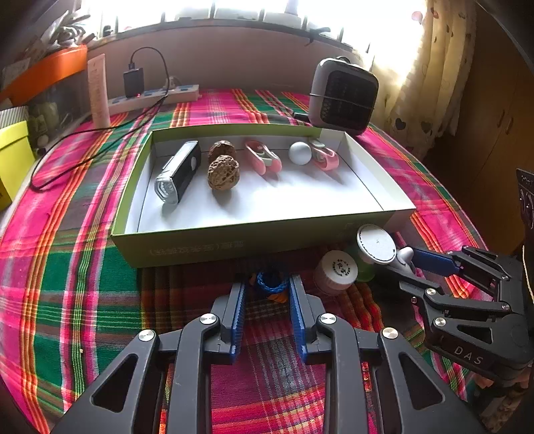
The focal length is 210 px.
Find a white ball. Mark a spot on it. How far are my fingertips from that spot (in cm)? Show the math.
Where the fingertips would meet: pixel (266, 280), depth ≈ 13.1 cm
White ball: pixel (299, 151), depth ≈ 21.3 cm
Forward = object depth - fingertip depth = 21.3 - 13.1 = 8.2 cm
Right of the fingertips ≈ 3.6 cm
Down from the fingertips ≈ -11.7 cm
Total distance = √(forward² + right² + down²) = √(8.2² + 3.6² + (-11.7)²) = 14.7 cm
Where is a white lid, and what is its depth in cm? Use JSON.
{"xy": [375, 243], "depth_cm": 12.8}
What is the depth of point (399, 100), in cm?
55.2
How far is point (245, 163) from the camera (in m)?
0.214
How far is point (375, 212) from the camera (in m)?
0.138
